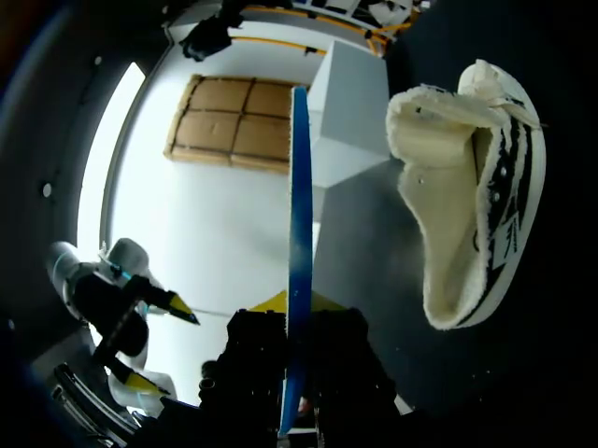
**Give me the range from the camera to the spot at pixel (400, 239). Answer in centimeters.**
27.5 centimeters.

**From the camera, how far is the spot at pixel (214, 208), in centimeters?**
141.0 centimeters.

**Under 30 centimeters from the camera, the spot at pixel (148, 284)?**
Yes.

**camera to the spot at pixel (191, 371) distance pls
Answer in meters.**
1.241 meters.

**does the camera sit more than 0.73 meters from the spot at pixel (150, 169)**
Yes.

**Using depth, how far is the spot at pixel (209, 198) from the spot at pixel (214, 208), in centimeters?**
8.9 centimeters.

